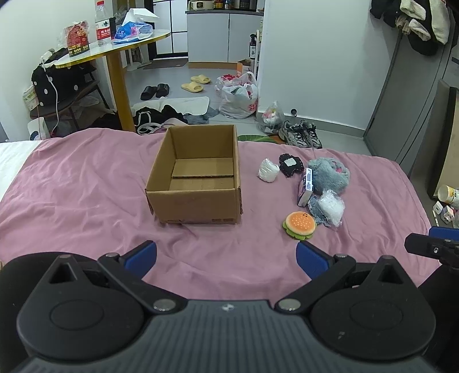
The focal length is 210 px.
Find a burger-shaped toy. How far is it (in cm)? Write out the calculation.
Position in the image: (300, 225)
Endpoints: (293, 237), (305, 212)
Size in the image = √((305 - 293)² + (237 - 212)²) = 28 px
True size ≈ 5.3 cm
Distance = focal length · true size / size in the image = 210 · 5.3 / 28 = 39.8 cm
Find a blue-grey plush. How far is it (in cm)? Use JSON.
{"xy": [326, 178], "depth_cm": 43.6}
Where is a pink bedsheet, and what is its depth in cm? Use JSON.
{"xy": [77, 194], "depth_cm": 44.3}
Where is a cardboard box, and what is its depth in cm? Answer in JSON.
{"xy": [190, 176], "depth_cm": 48.1}
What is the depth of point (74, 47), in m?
0.56
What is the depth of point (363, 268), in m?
0.08
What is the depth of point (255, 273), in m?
0.33
